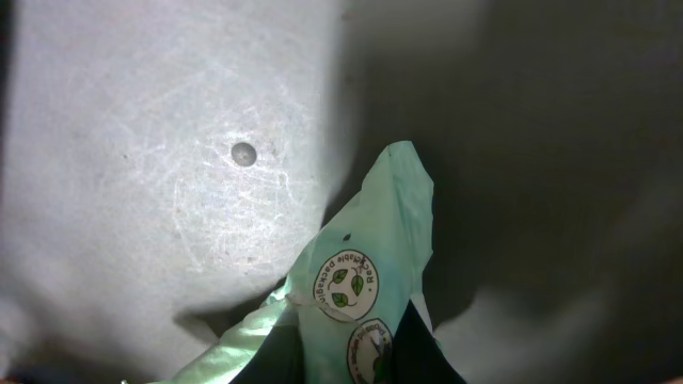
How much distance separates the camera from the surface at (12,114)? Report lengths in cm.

9.2 cm

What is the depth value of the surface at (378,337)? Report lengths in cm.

7.2 cm

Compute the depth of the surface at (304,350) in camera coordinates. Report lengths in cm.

7.4 cm

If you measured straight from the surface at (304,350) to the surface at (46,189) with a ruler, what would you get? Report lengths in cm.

9.1 cm

